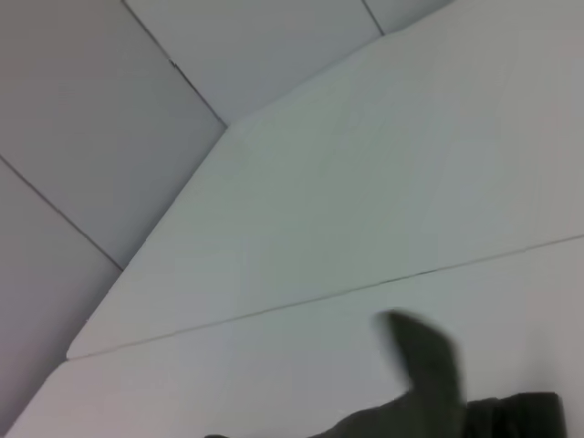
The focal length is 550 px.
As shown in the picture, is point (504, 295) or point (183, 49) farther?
point (183, 49)

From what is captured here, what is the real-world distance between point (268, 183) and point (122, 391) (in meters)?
0.33

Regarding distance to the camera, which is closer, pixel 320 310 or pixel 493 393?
pixel 493 393

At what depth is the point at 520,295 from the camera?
1.086ft

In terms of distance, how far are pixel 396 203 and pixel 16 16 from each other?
0.74 metres

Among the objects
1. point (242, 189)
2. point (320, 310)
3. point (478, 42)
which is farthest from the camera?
point (242, 189)

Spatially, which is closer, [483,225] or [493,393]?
[493,393]

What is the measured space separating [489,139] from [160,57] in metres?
0.79

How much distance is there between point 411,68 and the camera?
74.1 centimetres

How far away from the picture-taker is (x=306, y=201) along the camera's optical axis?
0.65 m

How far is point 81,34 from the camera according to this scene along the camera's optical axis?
3.222 ft

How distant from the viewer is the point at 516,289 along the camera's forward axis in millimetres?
336

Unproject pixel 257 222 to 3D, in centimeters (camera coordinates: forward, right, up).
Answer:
(69.9, -5.0, -0.2)

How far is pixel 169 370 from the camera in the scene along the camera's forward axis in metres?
0.57

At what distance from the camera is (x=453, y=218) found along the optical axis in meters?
0.43

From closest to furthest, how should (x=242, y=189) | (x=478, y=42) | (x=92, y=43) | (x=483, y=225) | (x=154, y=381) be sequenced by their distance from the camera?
1. (x=483, y=225)
2. (x=154, y=381)
3. (x=478, y=42)
4. (x=242, y=189)
5. (x=92, y=43)

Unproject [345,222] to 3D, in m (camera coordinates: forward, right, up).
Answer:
(0.547, 0.047, -0.002)

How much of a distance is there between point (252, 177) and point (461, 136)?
39.3 centimetres

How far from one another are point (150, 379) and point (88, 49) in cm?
65.4

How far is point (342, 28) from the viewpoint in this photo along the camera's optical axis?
3.069 feet

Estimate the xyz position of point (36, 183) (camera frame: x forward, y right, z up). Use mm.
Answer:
(872, -409, 57)

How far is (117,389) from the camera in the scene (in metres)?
0.61

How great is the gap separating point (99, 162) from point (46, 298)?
248mm
